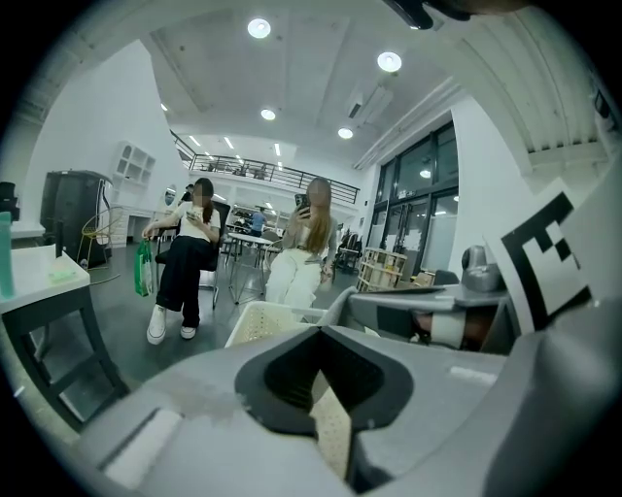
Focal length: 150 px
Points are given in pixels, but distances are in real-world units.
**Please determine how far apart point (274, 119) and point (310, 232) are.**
6.03 m.

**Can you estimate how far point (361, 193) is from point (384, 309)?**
6.70 m.

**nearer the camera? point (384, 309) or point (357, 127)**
Point (384, 309).

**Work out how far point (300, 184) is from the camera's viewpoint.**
5.92 m.

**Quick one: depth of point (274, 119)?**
4.22 m.

